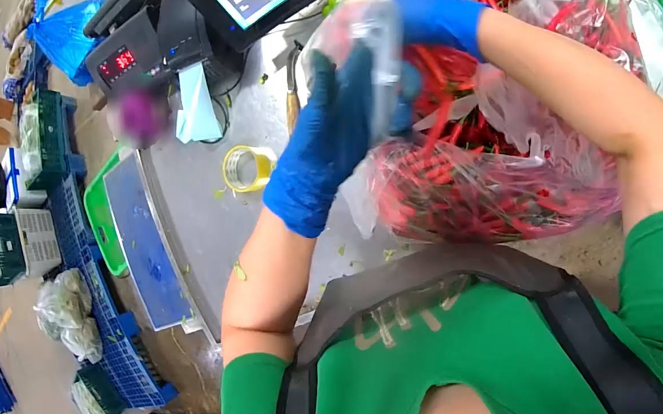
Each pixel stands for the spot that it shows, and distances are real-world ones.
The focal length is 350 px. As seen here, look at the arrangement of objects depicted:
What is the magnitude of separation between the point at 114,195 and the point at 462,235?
47.12 inches

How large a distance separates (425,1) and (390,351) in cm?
28.7

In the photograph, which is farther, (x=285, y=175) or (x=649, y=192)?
(x=285, y=175)

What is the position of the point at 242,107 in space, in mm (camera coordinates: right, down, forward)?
(-197, -206, 719)

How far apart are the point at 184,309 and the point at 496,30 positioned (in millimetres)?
1177

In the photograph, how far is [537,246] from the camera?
1313 mm

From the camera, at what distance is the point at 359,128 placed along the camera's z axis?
0.921 ft

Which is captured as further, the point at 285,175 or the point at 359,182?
the point at 359,182

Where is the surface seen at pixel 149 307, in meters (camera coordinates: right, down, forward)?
(-0.671, 0.377, 1.121)

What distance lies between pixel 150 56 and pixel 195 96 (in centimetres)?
15.5

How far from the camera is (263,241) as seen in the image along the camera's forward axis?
12.75 inches

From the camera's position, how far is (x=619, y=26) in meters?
0.319

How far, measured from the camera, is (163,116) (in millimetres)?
773

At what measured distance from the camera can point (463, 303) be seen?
0.851ft

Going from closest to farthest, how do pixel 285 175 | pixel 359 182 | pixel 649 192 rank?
1. pixel 649 192
2. pixel 285 175
3. pixel 359 182

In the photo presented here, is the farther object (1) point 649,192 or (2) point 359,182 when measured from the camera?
(2) point 359,182

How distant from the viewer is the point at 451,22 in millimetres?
247

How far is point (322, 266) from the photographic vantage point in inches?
26.73

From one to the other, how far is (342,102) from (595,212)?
1.098 ft

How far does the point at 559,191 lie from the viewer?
0.323 meters

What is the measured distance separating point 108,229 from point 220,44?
143.1 cm

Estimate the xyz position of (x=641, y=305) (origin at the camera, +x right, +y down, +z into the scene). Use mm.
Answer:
(195, 75, 156)

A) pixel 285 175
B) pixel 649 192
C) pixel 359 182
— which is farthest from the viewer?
pixel 359 182
